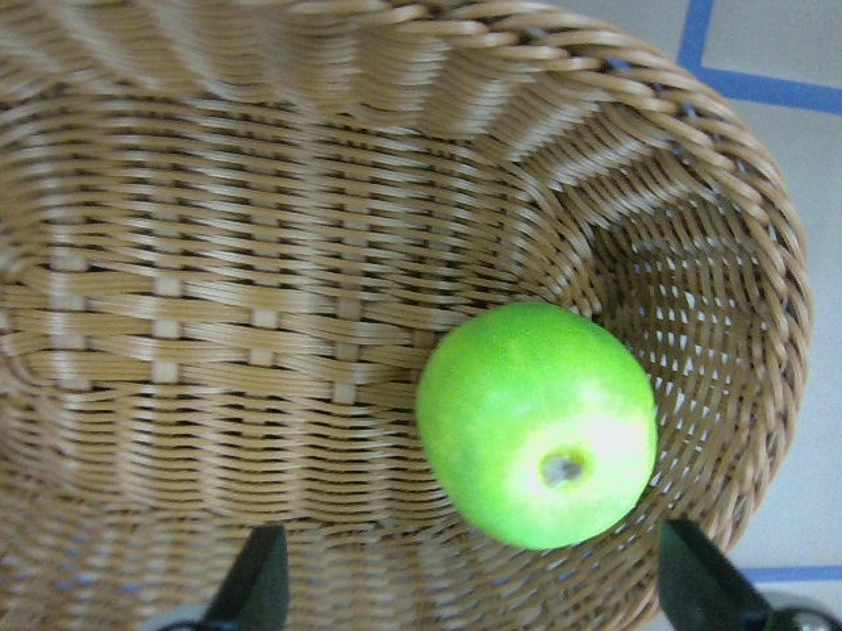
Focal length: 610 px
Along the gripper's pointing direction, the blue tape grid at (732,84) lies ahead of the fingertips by 10.0 cm.
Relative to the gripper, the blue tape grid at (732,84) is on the right.
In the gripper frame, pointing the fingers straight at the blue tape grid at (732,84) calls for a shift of 11.1 cm to the right and 14.0 cm up.
